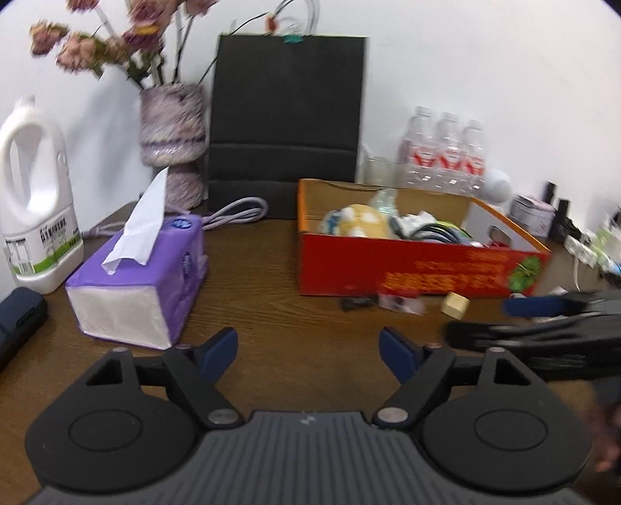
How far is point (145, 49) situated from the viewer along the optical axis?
300mm

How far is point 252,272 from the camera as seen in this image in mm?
335

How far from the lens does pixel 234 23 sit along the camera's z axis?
422 millimetres

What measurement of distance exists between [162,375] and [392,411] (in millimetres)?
74

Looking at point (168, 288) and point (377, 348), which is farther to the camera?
point (377, 348)

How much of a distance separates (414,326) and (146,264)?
0.804ft

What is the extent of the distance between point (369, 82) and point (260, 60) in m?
0.227

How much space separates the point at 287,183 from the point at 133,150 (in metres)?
0.392

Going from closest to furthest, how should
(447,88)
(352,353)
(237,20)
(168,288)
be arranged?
(168,288)
(352,353)
(237,20)
(447,88)

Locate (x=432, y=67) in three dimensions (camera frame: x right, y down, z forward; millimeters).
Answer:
(255, -402, 467)

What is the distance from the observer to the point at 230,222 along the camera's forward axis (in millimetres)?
455

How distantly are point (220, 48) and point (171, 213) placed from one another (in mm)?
300

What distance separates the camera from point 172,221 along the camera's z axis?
10.78 inches

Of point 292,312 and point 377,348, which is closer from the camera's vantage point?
point 377,348

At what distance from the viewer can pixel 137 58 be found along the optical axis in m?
0.355

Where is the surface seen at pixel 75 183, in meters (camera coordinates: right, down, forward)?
(-0.619, -0.204, 0.563)

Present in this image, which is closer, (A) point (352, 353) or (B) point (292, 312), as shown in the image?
(A) point (352, 353)

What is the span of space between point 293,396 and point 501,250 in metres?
0.268

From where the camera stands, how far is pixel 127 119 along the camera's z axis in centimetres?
50.5

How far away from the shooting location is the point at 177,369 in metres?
0.079

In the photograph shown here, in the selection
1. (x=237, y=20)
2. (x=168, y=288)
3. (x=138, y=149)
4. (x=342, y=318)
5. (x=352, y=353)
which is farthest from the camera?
(x=138, y=149)

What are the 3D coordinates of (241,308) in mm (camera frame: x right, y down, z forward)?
(-66, 46, 276)

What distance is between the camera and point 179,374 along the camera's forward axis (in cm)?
7.6
